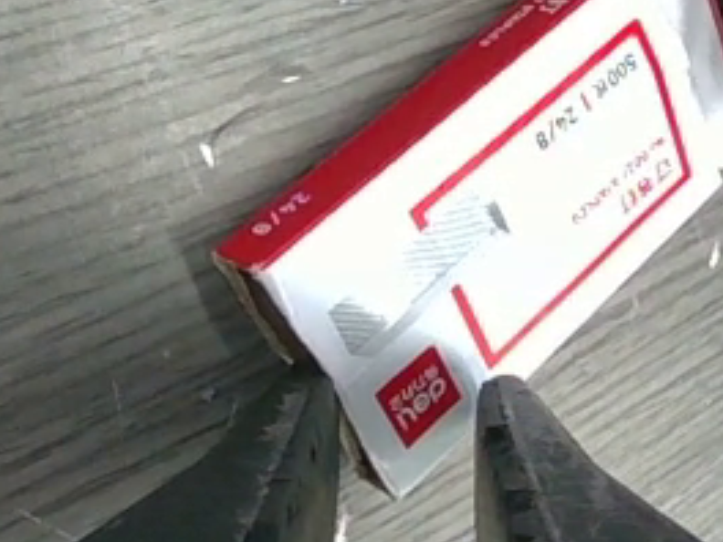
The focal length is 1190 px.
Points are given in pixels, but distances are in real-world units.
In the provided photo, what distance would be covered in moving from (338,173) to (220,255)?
17 millimetres

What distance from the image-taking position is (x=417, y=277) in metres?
0.140

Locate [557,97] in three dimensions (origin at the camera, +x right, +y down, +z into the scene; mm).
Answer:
(25, -22, 148)

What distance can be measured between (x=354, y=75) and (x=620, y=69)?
0.116 ft

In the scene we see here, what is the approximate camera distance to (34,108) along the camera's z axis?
123 millimetres

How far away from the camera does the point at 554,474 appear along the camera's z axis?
0.103 meters

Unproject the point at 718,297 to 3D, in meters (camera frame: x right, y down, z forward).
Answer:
(0.060, 0.004, 0.196)

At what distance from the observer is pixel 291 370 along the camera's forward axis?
139 millimetres

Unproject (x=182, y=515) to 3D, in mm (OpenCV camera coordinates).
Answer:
(-14, 19, 95)

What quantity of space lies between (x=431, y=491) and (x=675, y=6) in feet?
0.246

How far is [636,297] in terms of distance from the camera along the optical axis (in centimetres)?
18.4

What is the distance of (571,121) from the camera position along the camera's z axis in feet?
0.491

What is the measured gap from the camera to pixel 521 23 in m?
0.150

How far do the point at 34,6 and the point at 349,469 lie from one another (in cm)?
7.2

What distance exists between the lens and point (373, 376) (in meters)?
0.141

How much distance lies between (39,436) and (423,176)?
0.052m

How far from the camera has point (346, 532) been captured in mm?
161

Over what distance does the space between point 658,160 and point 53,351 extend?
84 millimetres
